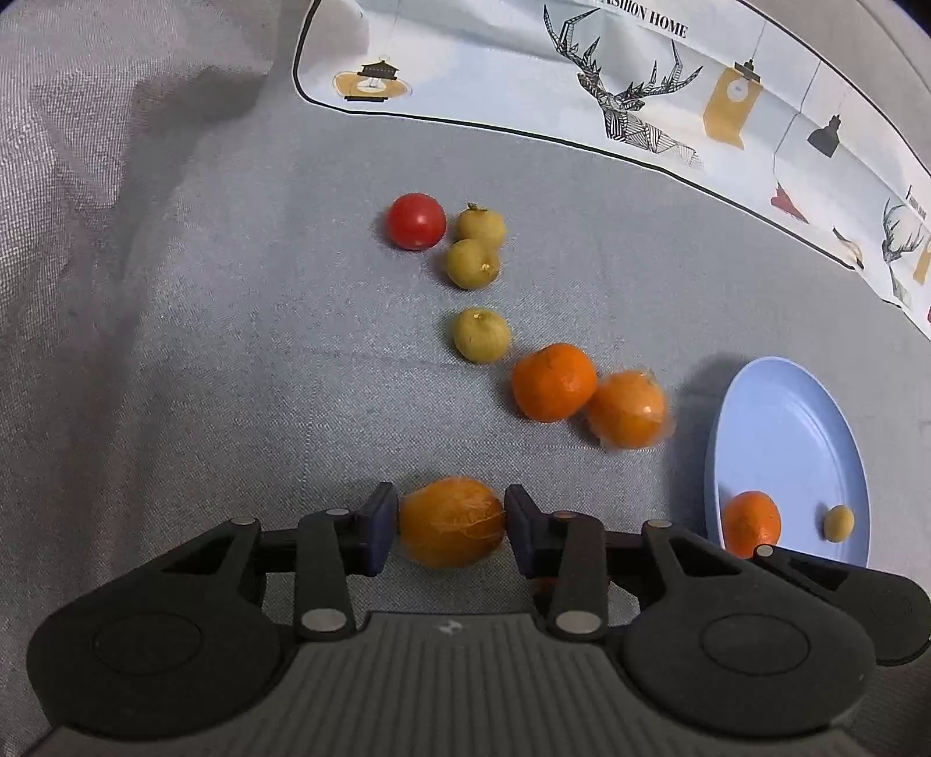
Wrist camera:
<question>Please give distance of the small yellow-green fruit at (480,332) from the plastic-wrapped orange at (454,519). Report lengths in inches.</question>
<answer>Approx. 3.6 inches.</answer>
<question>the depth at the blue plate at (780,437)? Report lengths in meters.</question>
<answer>Approx. 0.235 meters.</answer>
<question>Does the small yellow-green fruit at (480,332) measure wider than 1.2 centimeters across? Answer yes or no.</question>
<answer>Yes.</answer>
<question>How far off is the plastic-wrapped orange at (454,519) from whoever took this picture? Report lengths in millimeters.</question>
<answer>Approx. 129 millimeters.</answer>
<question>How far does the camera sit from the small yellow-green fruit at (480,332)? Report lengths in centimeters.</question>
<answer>Approx. 19.3 centimeters.</answer>
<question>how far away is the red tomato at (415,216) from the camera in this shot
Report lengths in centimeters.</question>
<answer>Approx. 21.0 centimeters.</answer>
